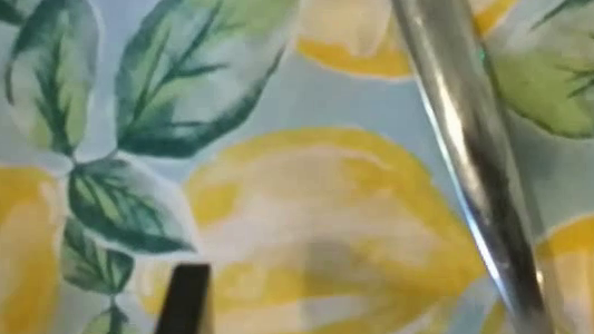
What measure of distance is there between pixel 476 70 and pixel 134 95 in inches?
3.28

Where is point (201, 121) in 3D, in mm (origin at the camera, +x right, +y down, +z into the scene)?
(-24, -11, 202)

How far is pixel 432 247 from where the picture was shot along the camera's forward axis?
199 millimetres

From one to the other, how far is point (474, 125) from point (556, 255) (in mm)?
37

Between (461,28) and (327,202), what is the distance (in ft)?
0.17

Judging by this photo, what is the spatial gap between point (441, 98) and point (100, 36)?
0.279ft

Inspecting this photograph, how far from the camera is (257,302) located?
8.15 inches

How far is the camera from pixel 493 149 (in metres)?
0.19

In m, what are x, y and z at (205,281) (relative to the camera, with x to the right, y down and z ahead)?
(-0.017, 0.021, 0.147)

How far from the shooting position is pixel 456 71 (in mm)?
192

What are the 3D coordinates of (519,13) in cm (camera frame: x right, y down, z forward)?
(5.1, -3.5, 19.1)

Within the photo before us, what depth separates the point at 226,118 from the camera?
0.20 metres

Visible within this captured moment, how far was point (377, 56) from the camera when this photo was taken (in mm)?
195

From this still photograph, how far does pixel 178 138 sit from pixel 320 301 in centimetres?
5.4

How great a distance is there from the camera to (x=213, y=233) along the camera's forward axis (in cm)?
20.5

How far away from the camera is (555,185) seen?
0.20 metres

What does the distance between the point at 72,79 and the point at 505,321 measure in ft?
0.40

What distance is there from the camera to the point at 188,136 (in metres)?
0.20
